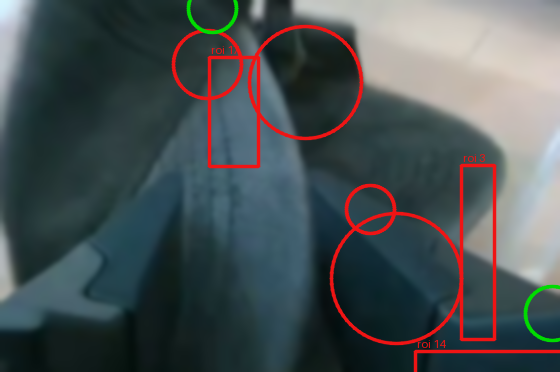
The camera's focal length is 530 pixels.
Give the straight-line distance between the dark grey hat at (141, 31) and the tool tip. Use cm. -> 6.5 cm
